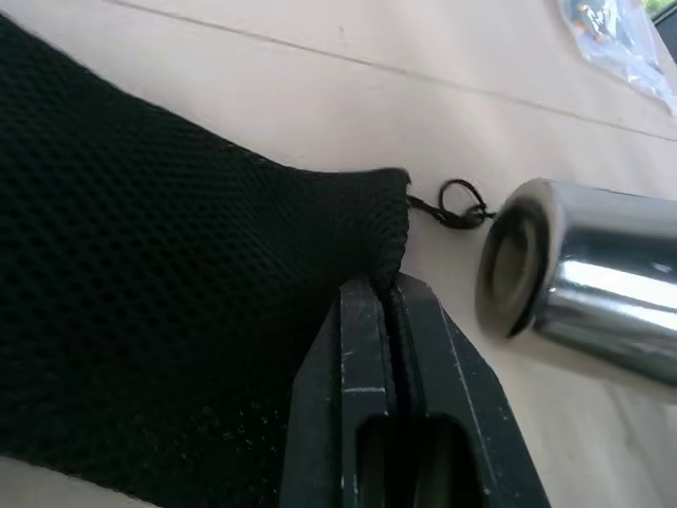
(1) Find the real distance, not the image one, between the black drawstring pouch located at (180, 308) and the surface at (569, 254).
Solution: approx. 9.2 centimeters
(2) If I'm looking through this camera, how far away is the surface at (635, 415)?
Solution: approx. 20.9 centimeters
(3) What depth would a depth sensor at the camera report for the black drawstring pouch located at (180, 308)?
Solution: approx. 8.5 centimeters
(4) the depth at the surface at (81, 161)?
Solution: approx. 8.6 centimeters
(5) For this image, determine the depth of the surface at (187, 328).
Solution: approx. 8.5 centimeters
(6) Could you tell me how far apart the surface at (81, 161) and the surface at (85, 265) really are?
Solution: approx. 2.4 centimeters
